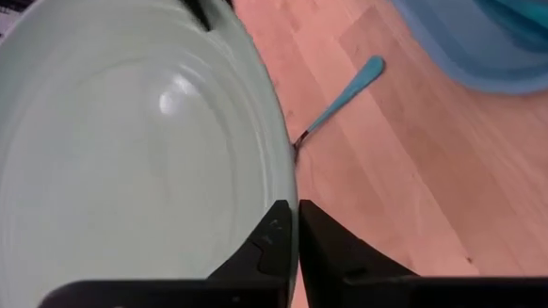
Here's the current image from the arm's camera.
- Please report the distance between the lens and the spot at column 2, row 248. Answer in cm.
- approx. 16.2 cm
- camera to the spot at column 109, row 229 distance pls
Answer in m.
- approx. 0.156 m
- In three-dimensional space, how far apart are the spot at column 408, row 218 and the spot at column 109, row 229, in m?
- approx. 0.250 m
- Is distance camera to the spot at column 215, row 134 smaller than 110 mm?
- no
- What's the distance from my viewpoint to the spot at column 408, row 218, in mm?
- approx. 286 mm
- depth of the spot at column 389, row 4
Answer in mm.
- approx. 304 mm
